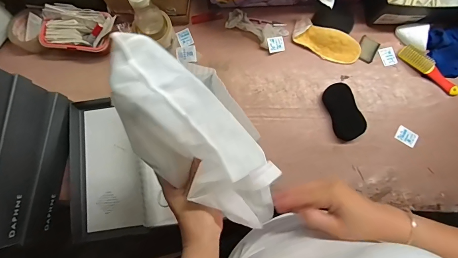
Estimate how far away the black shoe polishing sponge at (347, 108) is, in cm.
67.1
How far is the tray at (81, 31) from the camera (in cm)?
69.3
